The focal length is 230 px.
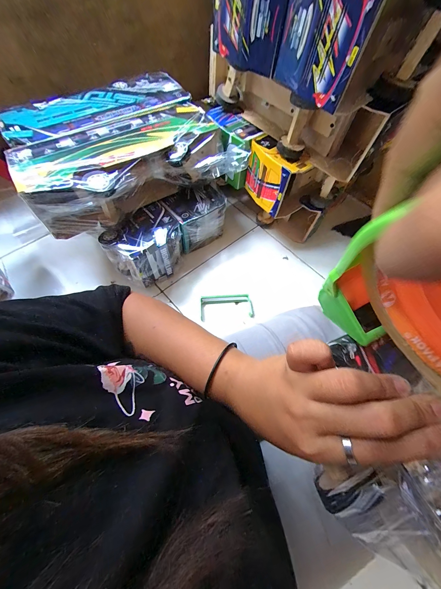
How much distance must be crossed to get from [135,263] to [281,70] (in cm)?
46.5

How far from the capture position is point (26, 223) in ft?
2.31

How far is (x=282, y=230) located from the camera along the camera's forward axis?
2.672ft

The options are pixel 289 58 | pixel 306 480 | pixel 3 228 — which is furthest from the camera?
pixel 3 228

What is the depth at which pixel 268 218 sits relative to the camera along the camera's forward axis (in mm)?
782

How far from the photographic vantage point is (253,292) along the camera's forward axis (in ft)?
2.30

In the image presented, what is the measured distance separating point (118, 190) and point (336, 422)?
1.810 ft

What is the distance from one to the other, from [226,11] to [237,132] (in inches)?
7.91

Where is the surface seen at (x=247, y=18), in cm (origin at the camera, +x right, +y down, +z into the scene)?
(4.5, -47.1, 39.9)

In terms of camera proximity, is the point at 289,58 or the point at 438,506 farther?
the point at 289,58

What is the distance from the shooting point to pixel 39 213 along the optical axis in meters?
0.48

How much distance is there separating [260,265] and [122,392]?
1.953 ft

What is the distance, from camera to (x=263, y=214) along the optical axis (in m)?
0.78

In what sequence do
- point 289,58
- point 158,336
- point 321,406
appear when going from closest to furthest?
1. point 321,406
2. point 158,336
3. point 289,58

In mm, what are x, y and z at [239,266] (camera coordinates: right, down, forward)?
(59, -84, 708)

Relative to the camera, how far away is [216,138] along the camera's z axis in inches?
22.69

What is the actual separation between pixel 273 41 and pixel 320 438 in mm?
579

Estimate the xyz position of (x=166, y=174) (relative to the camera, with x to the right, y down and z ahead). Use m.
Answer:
(-0.134, -0.297, 0.581)

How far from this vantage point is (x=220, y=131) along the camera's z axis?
571 millimetres

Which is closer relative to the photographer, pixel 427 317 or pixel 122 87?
pixel 427 317

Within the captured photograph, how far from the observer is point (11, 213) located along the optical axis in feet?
2.35

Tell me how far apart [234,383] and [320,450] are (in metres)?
0.08
